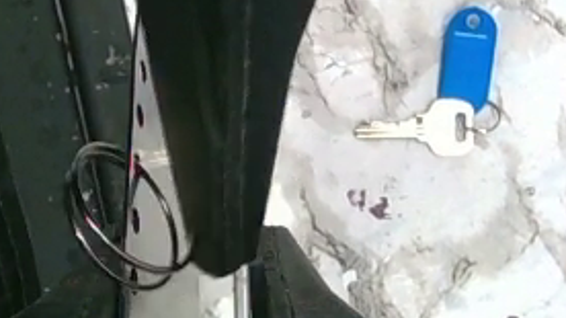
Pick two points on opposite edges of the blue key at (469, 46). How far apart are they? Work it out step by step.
Real size ≈ 4.2 cm
Endpoints: (462, 99), (475, 6)
Size in the image = √((475 − 462)² + (99 − 6)²) = 94 px
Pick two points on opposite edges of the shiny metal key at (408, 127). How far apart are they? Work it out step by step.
Real size ≈ 5.1 cm
Endpoints: (359, 127), (472, 127)
Size in the image = 472 − 359 = 113 px
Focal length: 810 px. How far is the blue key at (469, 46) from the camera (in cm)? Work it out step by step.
Distance = focal length × real size / size in the image = 810 × 4.2 / 94 = 36.2 cm
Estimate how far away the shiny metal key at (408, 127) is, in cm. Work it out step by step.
Distance = focal length × real size / size in the image = 810 × 5.1 / 113 = 36.6 cm
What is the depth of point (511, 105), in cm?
36.5
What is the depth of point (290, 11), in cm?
9.2
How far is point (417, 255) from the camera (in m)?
0.364
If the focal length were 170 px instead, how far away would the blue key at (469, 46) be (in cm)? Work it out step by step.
Distance = focal length × real size / size in the image = 170 × 4.2 / 94 = 7.6 cm
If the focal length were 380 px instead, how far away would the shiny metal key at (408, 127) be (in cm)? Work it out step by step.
Distance = focal length × real size / size in the image = 380 × 5.1 / 113 = 17.2 cm
